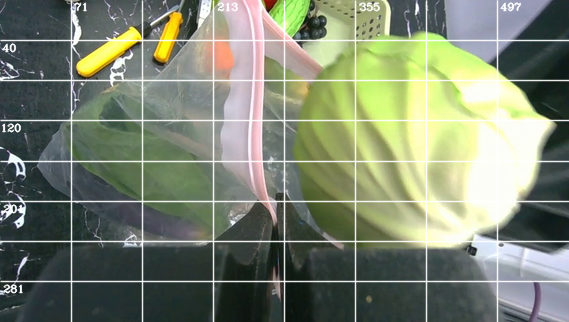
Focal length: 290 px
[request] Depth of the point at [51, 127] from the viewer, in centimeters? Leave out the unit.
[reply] 31.8
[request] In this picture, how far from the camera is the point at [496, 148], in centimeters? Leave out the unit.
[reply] 8.8
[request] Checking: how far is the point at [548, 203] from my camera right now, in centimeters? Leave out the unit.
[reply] 12.5
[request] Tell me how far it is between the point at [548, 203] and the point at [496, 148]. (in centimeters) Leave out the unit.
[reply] 6.6
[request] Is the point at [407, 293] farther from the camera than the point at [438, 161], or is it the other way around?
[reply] point at [438, 161]
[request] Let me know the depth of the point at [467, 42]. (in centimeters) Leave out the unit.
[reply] 71.4
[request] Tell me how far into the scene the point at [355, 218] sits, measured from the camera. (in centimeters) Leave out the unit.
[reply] 10.7
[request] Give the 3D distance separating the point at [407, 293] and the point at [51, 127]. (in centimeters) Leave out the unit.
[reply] 39.6
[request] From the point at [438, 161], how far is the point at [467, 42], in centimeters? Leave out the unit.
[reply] 81.1
